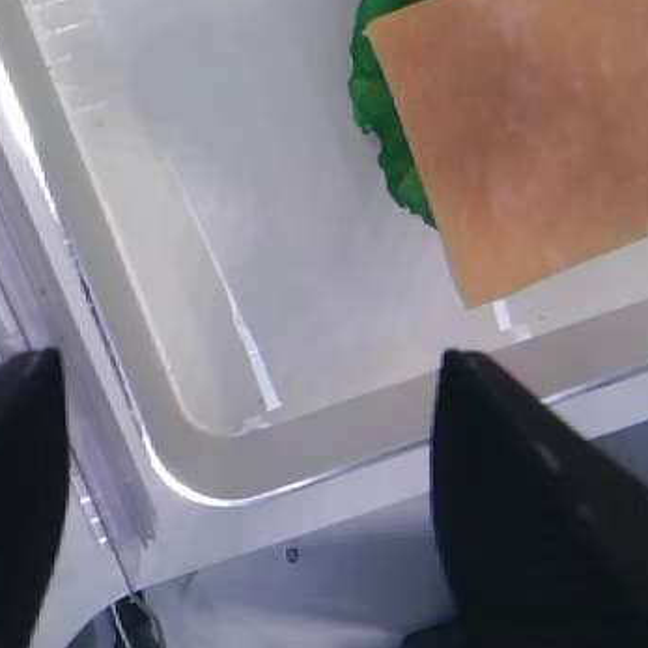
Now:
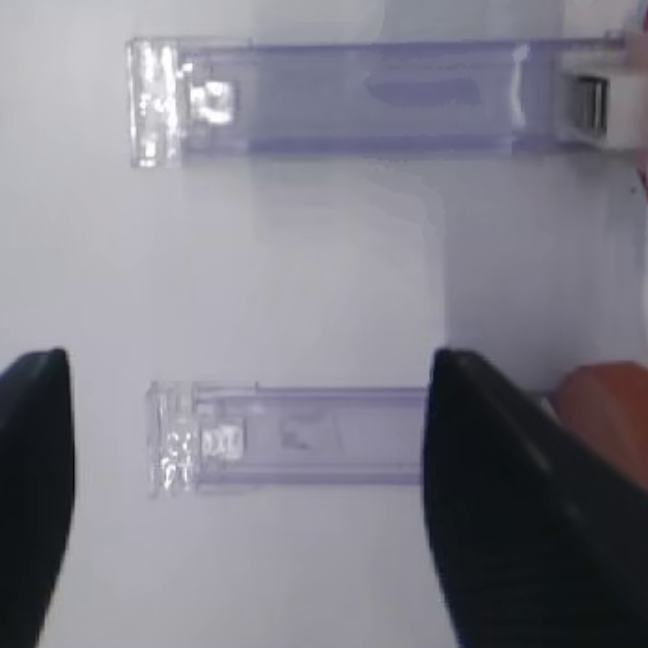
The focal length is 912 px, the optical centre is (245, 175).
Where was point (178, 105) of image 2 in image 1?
out of view
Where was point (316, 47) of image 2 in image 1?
out of view
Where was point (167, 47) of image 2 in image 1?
out of view
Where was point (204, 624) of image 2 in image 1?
out of view
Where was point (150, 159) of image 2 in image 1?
out of view
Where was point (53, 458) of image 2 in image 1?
on the gripper
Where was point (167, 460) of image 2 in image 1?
out of view
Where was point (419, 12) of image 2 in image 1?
out of view
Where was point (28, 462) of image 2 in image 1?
on the gripper
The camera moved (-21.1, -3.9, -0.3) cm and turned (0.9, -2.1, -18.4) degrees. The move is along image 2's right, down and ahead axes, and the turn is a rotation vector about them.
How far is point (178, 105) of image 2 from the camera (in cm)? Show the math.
In image 1: out of view, so can't triangulate
Depth: about 28.1 cm
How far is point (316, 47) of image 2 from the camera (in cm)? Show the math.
In image 1: out of view, so can't triangulate
Depth: about 27.5 cm
